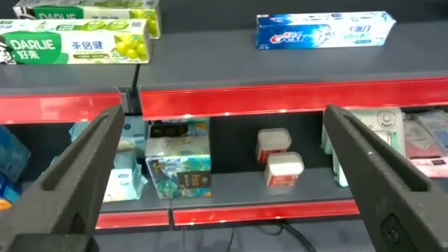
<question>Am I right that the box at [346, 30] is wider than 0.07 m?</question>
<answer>nope</answer>
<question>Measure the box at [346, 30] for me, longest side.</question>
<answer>0.19 m</answer>
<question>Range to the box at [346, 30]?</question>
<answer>0.37 m</answer>
